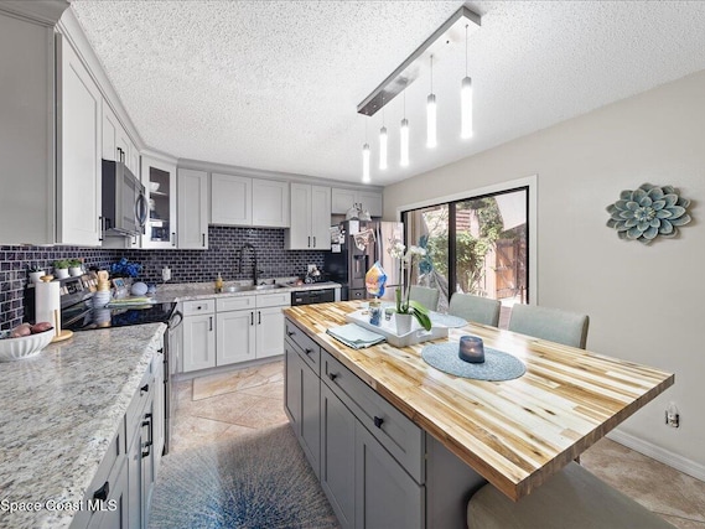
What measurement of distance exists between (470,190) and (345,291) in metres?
1.98

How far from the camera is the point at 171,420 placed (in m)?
2.16

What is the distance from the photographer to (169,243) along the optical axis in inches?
117

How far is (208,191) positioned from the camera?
10.8ft

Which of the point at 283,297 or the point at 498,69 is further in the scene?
the point at 283,297

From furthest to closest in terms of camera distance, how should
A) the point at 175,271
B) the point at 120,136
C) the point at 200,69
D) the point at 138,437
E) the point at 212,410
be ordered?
the point at 175,271 → the point at 212,410 → the point at 120,136 → the point at 200,69 → the point at 138,437

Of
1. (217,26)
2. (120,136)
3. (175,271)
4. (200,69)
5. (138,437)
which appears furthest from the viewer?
(175,271)

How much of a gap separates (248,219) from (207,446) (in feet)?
7.97

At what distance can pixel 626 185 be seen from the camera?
2.02 m

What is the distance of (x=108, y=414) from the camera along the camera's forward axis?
74 cm

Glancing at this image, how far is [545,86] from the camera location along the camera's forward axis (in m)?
1.83

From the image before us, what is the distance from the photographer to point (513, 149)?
2683 millimetres

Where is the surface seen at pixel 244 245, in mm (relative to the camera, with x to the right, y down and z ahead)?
(-1446, -245, 3757)

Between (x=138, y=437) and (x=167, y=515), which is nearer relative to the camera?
(x=138, y=437)

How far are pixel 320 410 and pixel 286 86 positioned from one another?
75.7 inches

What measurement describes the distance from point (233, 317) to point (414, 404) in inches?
110

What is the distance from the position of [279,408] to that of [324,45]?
8.60ft

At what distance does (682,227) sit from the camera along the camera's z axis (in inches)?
70.7

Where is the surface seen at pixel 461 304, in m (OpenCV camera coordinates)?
(0.84, 0.31, 2.21)

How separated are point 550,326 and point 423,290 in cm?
96

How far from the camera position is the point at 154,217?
282 centimetres

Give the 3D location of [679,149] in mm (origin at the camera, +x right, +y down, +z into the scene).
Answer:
(2012, -708, 1802)

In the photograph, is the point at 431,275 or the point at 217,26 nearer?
the point at 217,26
